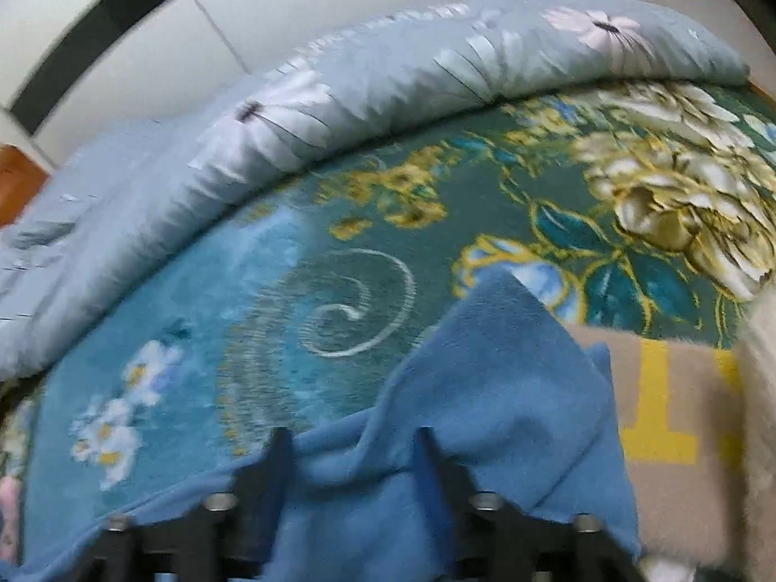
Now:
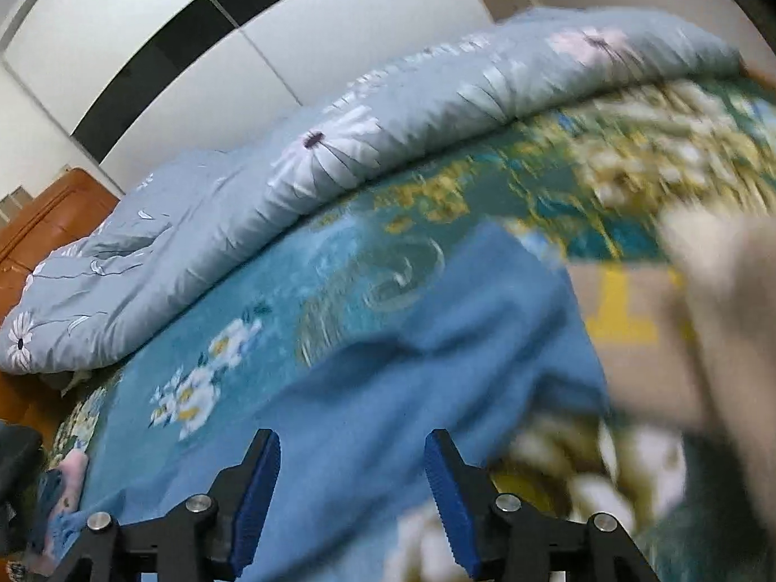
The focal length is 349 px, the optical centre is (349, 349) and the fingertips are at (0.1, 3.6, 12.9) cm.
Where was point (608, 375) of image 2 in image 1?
[641, 518]
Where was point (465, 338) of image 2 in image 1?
[462, 457]
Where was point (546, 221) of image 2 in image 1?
[556, 247]
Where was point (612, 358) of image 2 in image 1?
[647, 491]
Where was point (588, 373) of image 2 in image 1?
[620, 516]
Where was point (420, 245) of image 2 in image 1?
[378, 260]
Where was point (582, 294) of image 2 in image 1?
[619, 388]
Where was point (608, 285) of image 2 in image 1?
[646, 369]
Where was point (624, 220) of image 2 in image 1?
[652, 254]
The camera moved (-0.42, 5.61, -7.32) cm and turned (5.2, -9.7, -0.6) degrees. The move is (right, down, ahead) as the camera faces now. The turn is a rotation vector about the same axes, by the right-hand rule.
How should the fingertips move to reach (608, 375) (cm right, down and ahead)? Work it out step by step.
Same point in image 1: (641, 518)
Lens distortion: too large to triangulate
Depth by eye: about 13.7 cm
Right of the camera: about 12.8 cm
Down from the camera: about 1.3 cm
From the fingertips = (right, down, depth) - fingertips = (12.8, 1.3, 13.7) - (0.1, 3.6, 12.9) = (12.7, -2.3, 0.8) cm
Between the fingers? no
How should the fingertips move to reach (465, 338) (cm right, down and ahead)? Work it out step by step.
Same point in image 1: (462, 457)
Lens distortion: small
With the camera's turn undone = (462, 457) rotated by (-5.2, 9.7, 0.6) degrees = (536, 504)
Disparity in y = 504 - 338 = 166 px
Pixels from centre = 504 - 349 = 155 px
Depth = (focal length * move down - pixels from centre * move ahead) / disparity = (349 * 5.61 - 155 * (-7.32)) / 166 = (1957.89 - (-1134.6)) / 166 = 3092.49 / 166 = 18.6 cm
Right of the camera: about 6.4 cm
Down from the camera: about -0.6 cm
From the fingertips = (right, down, depth) - fingertips = (6.4, -0.6, 18.6) - (0.1, 3.6, 12.9) = (6.3, -4.2, 5.7) cm
Between the fingers? no
